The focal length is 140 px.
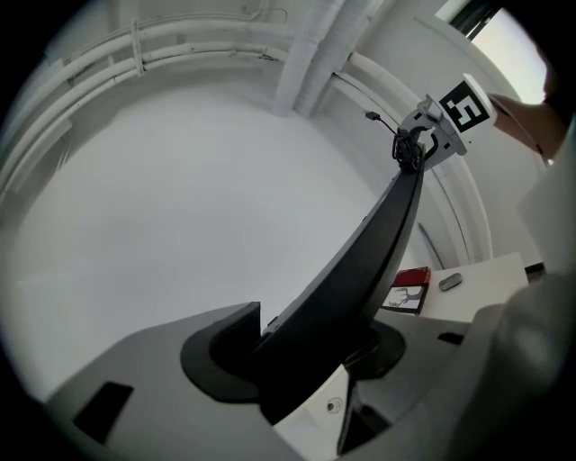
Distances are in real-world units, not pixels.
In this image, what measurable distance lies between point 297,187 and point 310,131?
501 mm

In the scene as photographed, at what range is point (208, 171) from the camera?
0.461 metres

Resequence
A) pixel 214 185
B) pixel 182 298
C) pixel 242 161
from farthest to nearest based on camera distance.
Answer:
pixel 242 161 > pixel 214 185 > pixel 182 298

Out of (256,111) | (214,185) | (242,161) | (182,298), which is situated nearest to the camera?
(182,298)

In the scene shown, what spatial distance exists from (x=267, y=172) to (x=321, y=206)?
27.4 cm

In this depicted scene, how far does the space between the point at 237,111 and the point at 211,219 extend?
70.7cm

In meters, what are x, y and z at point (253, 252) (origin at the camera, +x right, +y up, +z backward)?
(-0.117, -0.066, -0.433)

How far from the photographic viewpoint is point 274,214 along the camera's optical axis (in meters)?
0.494

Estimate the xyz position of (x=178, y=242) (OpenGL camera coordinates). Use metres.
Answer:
(-0.352, -0.033, -0.363)

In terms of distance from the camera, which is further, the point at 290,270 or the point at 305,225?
the point at 305,225

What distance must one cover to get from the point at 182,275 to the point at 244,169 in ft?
1.462

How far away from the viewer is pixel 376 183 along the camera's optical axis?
31.72 inches

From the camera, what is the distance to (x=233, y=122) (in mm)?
578

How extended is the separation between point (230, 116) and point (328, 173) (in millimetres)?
636

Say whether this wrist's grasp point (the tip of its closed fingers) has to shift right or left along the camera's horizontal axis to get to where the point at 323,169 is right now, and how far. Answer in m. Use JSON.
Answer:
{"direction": "right", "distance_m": 0.170}

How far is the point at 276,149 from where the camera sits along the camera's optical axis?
23.73 inches

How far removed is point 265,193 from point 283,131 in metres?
0.453

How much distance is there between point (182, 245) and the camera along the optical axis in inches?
14.38

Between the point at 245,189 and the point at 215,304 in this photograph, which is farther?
the point at 245,189

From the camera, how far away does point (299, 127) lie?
726 mm

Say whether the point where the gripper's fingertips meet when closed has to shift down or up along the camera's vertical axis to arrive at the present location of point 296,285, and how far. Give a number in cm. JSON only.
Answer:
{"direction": "down", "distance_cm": 12.9}

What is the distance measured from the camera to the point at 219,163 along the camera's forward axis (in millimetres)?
485

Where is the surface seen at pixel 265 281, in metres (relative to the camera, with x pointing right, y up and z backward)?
(-0.075, -0.158, -0.418)

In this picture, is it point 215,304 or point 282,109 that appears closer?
point 215,304

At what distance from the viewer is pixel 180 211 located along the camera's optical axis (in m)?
0.389

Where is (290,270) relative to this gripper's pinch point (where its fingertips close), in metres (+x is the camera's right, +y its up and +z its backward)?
(-0.004, -0.077, -0.343)

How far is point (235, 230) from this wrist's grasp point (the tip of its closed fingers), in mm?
378
